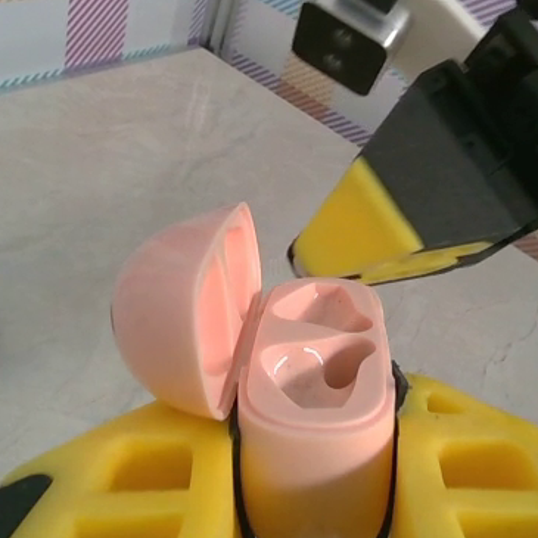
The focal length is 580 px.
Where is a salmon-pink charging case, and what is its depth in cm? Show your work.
Pixel: (314, 348)
Edges: (172, 226), (385, 505)
Size in pixels = √((385 − 172)² + (505 − 226)²) = 351 px
Physical size ≈ 4.5 cm
Depth = focal length × physical size ÷ size in pixels = 580 × 4.5 ÷ 351 = 7.4 cm
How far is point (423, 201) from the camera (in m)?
0.179
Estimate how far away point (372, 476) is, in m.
0.067
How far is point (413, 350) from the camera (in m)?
0.486
